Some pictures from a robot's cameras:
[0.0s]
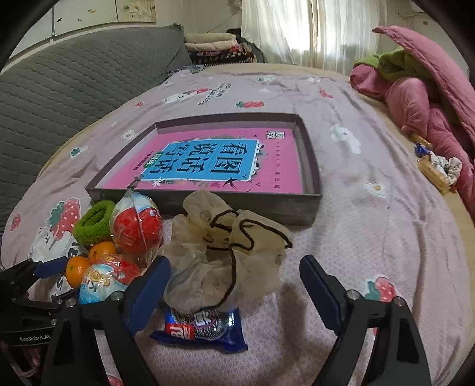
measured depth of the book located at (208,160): 252 mm
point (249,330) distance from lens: 114 mm
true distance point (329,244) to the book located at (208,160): 190 mm
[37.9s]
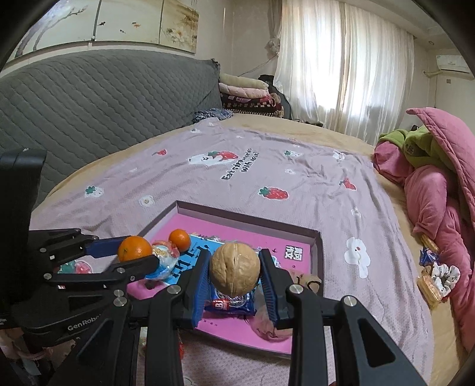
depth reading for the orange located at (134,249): 151 mm
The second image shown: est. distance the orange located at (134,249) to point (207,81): 1707 mm
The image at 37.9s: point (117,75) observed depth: 575 mm
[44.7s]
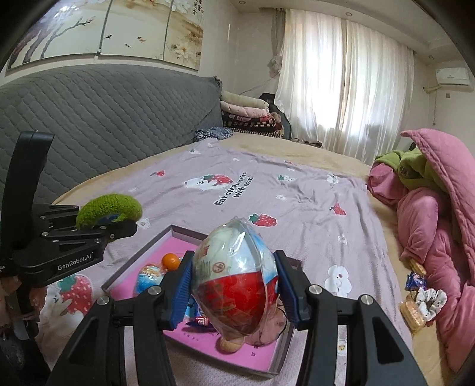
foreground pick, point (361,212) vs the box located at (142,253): The box located at (142,253)
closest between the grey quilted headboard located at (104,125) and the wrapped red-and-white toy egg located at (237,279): The wrapped red-and-white toy egg
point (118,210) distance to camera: 139 mm
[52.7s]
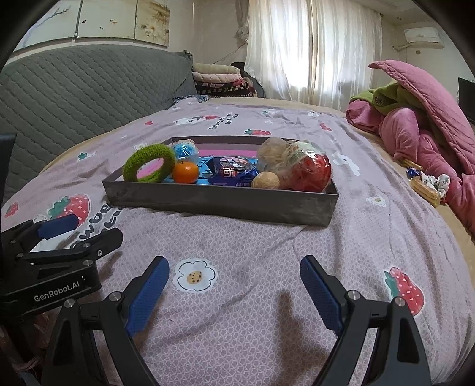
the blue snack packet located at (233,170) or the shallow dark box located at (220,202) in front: The shallow dark box
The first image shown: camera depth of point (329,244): 146 mm
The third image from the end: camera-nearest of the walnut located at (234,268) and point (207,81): The walnut located at (234,268)
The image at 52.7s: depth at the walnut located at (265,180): 195 mm
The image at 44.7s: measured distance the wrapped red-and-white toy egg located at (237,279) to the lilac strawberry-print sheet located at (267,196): 539 mm
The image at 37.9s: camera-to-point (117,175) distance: 513 mm
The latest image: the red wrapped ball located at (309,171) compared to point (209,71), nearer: The red wrapped ball located at (309,171)
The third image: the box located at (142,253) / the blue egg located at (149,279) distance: 102 mm
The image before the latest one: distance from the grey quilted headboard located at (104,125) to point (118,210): 820 mm
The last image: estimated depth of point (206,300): 123 mm
